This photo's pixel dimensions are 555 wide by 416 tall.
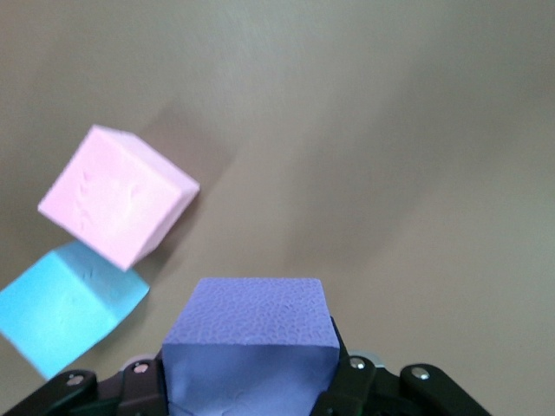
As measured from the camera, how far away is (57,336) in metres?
0.210

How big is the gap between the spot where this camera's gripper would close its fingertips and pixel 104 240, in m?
0.111

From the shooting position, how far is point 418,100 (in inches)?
10.01

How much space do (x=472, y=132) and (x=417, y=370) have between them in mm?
218

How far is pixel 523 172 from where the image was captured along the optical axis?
0.873 ft

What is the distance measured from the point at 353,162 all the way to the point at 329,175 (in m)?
0.021

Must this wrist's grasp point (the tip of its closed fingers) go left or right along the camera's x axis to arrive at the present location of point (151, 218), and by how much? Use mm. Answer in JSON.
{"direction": "left", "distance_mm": 66}

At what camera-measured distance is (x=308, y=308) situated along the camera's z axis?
138 millimetres

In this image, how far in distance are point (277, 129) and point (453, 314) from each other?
211 mm

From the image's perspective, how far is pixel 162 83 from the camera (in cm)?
24.4

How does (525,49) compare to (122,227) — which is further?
(525,49)

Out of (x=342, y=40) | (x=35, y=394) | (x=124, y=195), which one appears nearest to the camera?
(x=35, y=394)

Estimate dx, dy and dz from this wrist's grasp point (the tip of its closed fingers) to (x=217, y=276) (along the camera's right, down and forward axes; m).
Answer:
(-0.039, -0.007, 0.103)

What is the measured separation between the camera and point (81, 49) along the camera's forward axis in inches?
9.38

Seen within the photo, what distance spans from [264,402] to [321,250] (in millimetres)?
161

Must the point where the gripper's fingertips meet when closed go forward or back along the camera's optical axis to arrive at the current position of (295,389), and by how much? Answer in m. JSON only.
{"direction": "back", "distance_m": 0.049}

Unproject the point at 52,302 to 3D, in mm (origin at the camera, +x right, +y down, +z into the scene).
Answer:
(-141, 58, 207)

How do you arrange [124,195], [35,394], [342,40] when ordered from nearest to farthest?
[35,394] < [124,195] < [342,40]

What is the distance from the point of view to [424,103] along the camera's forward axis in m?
0.255

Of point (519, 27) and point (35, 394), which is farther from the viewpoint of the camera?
point (519, 27)

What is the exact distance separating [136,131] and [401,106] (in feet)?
0.658

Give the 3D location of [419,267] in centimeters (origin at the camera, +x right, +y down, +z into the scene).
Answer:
(11.4, 4.7, 27.3)

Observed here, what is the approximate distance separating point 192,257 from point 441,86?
0.233 metres

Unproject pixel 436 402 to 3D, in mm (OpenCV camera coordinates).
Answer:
(43, 53, 92)

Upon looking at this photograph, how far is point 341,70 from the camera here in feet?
0.815

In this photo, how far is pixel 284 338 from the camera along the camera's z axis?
0.115 meters
